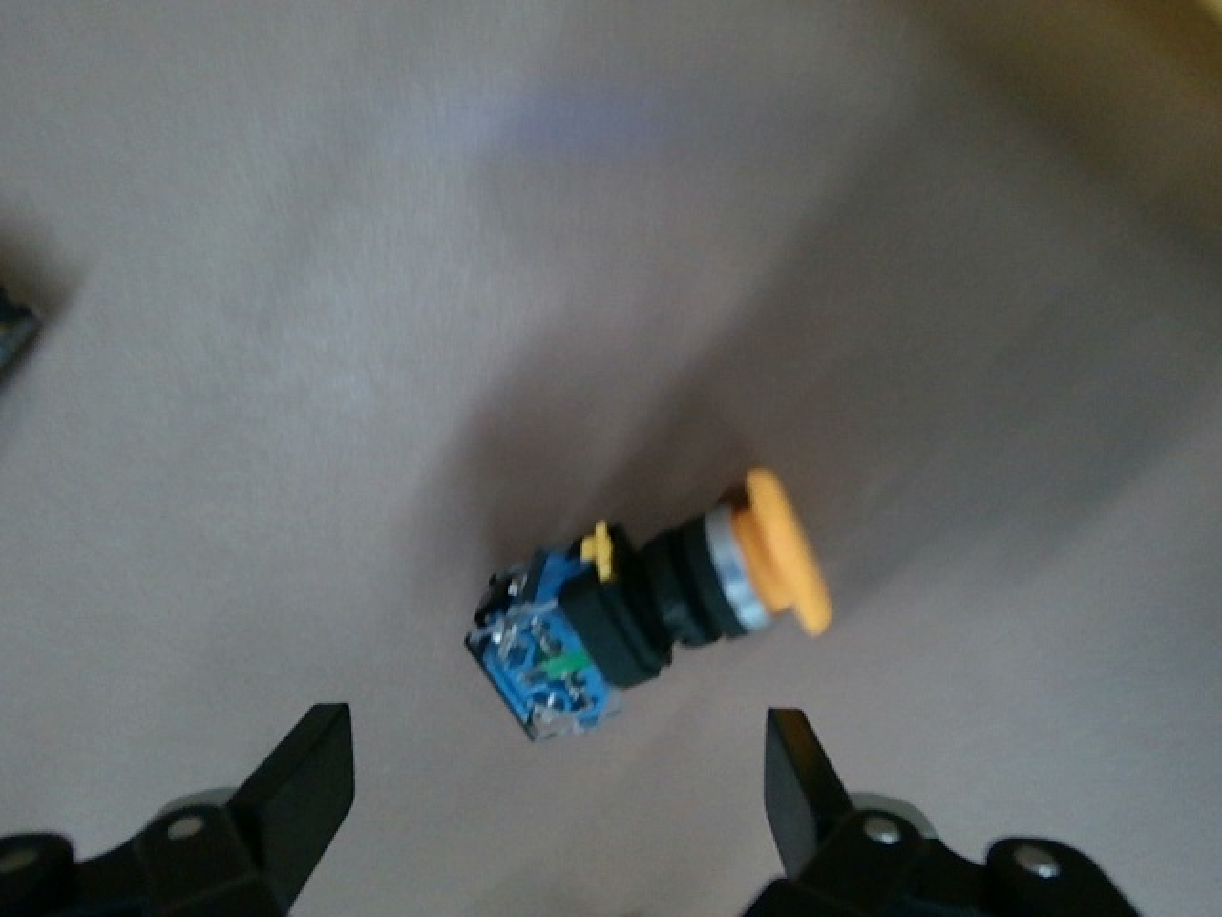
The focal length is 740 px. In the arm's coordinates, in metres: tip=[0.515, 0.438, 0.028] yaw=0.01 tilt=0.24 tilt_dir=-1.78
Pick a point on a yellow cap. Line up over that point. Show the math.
Yellow cap: at (770, 535)
Going straight down, the gripper lands at: (571, 703)
Error right in the picture ≈ 0.043 m
Error up in the picture ≈ 0.045 m
Picture right, in the arm's axes = (cos(yaw), sin(yaw)) = (cos(0.01), sin(0.01)) = (1.000, 0.010)
Picture up, in the arm's axes = (-sin(yaw), cos(yaw)) = (-0.010, 1.000)
Move = error right * picture right + error up * picture up = 0.043 * (1.000, 0.010) + 0.045 * (-0.010, 1.000) = (0.043, 0.045) m
New position = tip + move = (0.515, 0.438) + (0.043, 0.045) = (0.558, 0.483) m
Distance to move = sqrt(0.043^2 + 0.045^2) = 0.062 m
Lined up before the move (within 0.02 m)? 0.062 >= 0.02, so no
